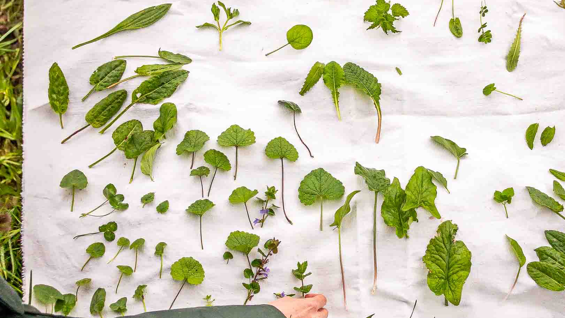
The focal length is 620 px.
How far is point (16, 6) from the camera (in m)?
1.010
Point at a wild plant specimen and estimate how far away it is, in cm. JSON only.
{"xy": [375, 187], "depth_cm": 95.1}
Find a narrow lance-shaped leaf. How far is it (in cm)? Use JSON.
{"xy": [337, 225], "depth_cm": 96.5}
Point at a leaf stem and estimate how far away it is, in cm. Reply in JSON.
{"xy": [375, 244], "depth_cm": 97.2}
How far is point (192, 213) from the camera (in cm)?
96.4
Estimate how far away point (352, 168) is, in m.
0.983
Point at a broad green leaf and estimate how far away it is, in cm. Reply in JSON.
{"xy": [134, 21], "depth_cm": 98.0}
